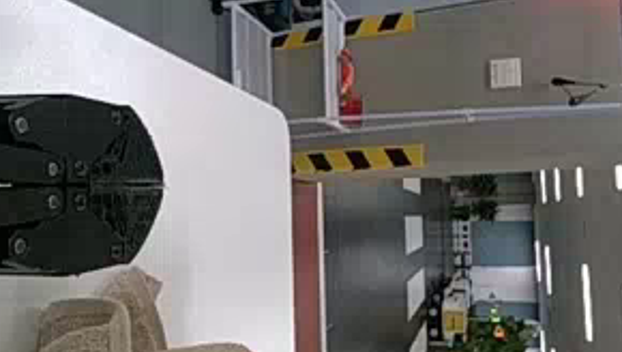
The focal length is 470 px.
**Question:** Please identify which of the spot at pixel column 475, row 155 and the spot at pixel column 462, row 323 is nearest the camera. Use a full sentence.
**Answer:** The nearer to the camera, of the spot at pixel column 475, row 155 and the spot at pixel column 462, row 323, is the spot at pixel column 475, row 155.

**Question:** Between the spot at pixel column 582, row 159 and the spot at pixel column 159, row 54, which is further from where the shot was taken? Use a full sentence.
**Answer:** Seen from the camera, of the spot at pixel column 159, row 54 and the spot at pixel column 582, row 159 the further one is the spot at pixel column 582, row 159.

**Question:** Find the distance between the spot at pixel column 305, row 224 and the camera. Use a full sentence.
**Answer:** The z-distance from the camera to the spot at pixel column 305, row 224 is 291 centimeters.

**Question:** What's the distance to the spot at pixel column 468, row 86 from the camera position? Use a full sentence.
**Answer:** Looking through the camera, the spot at pixel column 468, row 86 is about 205 centimeters away.

**Question:** Estimate the distance between the camera and the spot at pixel column 412, row 123. Use a full sentence.
**Answer:** The spot at pixel column 412, row 123 lies at roughly 202 centimeters from the camera.

